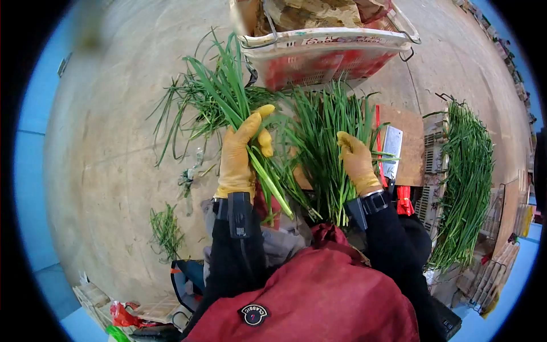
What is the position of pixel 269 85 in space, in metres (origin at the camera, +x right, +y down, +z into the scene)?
(-0.051, -0.375, 0.684)

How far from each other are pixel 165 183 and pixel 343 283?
890 mm

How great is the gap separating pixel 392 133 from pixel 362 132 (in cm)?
13.1

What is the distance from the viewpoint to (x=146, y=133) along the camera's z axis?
2.468 ft

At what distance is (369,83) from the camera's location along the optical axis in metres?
0.767

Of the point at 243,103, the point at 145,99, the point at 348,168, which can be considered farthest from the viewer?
the point at 145,99

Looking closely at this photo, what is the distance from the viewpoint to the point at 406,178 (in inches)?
19.11

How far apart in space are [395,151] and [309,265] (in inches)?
18.33

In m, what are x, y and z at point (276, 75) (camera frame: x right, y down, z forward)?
(-0.020, -0.371, 0.595)

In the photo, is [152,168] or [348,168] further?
[152,168]

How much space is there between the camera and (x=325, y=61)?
55.4cm

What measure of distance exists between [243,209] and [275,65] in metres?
0.501

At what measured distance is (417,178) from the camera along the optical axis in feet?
1.581

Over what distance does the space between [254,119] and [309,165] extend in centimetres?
27.1

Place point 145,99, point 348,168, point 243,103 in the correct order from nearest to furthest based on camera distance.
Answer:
point 243,103
point 348,168
point 145,99

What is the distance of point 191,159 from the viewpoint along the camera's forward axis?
0.769 metres

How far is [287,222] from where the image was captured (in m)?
0.397

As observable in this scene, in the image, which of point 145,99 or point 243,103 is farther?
point 145,99

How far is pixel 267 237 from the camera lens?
0.320 meters

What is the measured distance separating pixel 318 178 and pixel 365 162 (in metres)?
0.160

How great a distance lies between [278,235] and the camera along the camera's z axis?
0.328m

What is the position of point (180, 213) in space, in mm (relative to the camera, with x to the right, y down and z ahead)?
(-512, 207, 765)
